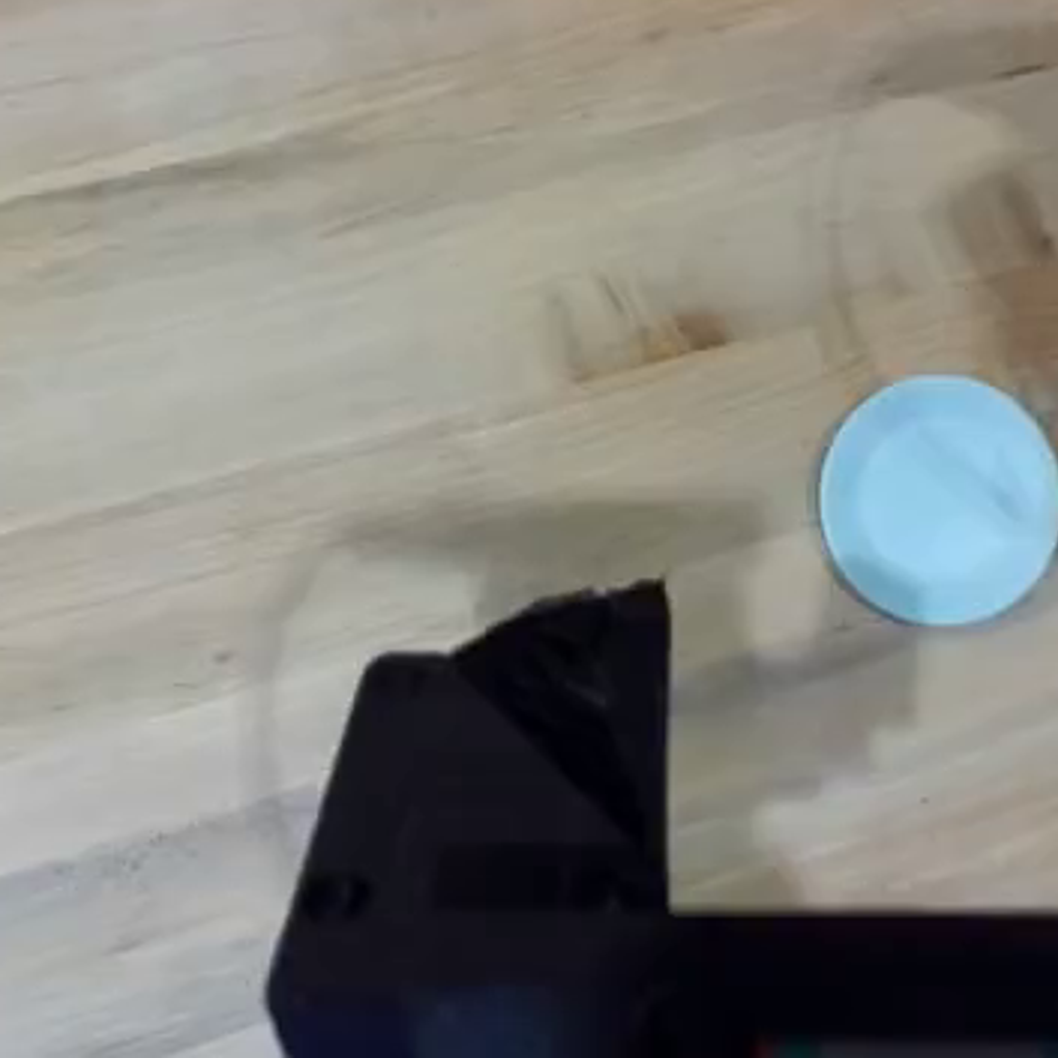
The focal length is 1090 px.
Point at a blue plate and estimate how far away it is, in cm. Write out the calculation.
Pixel: (939, 487)
Opposite edges: (941, 379), (941, 624)
Span in the image = 624 - 379 = 245 px
Real span ≈ 11.3 cm
Distance = focal length · real span / span in the image = 1090 · 11.3 / 245 = 50.3 cm
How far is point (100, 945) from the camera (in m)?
0.458
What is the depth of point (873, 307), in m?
0.508
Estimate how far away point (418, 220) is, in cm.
48.6
